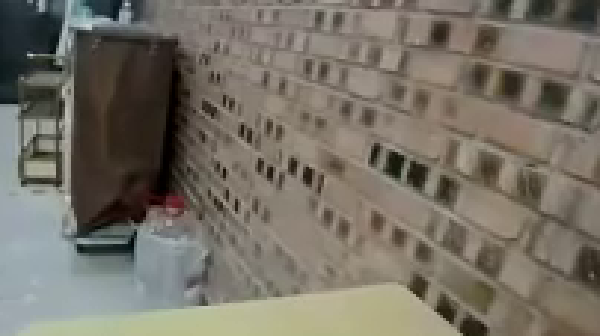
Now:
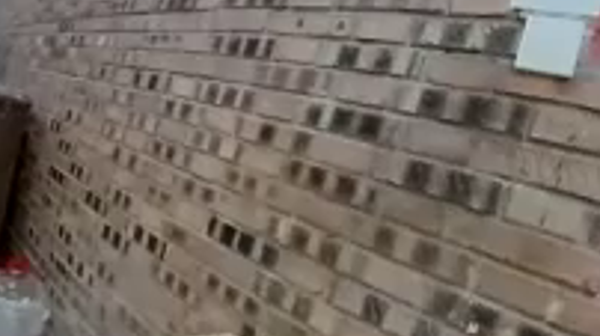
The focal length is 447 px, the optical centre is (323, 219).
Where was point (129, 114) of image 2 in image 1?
[276, 34]
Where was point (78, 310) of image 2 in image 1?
[236, 248]
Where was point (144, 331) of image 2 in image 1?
[301, 274]
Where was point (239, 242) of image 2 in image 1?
[409, 173]
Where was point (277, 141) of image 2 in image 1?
[454, 41]
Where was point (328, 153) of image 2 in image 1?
[525, 51]
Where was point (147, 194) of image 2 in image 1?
[300, 122]
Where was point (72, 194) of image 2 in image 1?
[226, 128]
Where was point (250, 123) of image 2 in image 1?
[418, 23]
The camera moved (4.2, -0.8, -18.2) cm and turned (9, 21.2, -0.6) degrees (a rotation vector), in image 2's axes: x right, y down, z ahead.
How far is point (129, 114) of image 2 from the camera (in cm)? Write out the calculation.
In image 1: (276, 34)
Lens distortion: too large to triangulate
Depth ≈ 130.8 cm
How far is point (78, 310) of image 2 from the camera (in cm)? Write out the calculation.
In image 1: (236, 248)
Lens distortion: too large to triangulate
Depth ≈ 142.6 cm
